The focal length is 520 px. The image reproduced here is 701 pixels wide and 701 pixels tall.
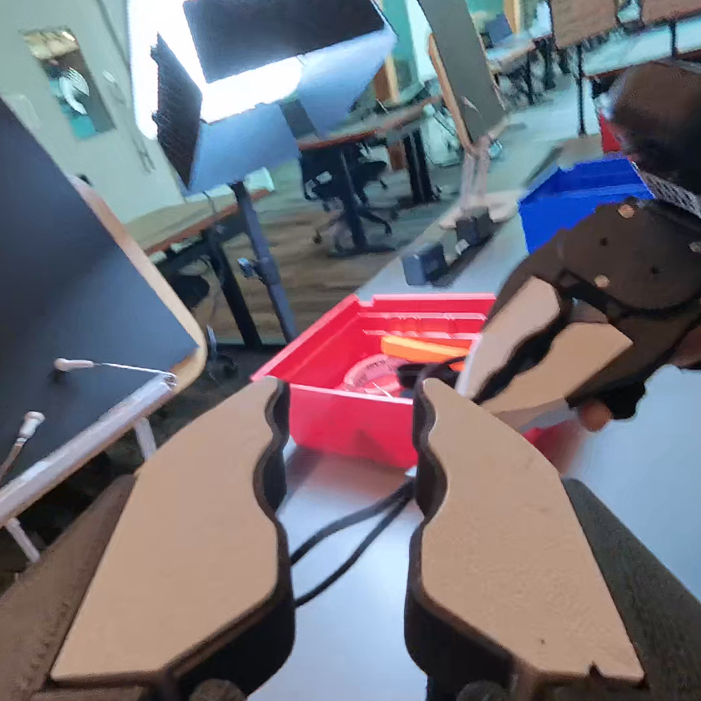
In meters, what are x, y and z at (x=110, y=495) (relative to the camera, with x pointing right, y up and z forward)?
(-0.041, -0.026, 0.086)

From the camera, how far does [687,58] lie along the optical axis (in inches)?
83.35

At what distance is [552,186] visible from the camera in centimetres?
102.4

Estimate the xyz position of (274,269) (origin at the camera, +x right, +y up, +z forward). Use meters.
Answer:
(-0.121, 0.115, 0.843)

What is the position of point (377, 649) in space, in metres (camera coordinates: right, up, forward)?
(0.020, -0.228, 0.361)

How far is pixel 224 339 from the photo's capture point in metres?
3.01

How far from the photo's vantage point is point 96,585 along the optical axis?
69 millimetres

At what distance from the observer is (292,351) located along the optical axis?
2.049ft

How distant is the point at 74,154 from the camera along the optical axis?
4842 millimetres

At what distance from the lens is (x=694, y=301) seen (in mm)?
244

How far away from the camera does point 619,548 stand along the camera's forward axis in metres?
0.08

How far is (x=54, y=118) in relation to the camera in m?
4.71
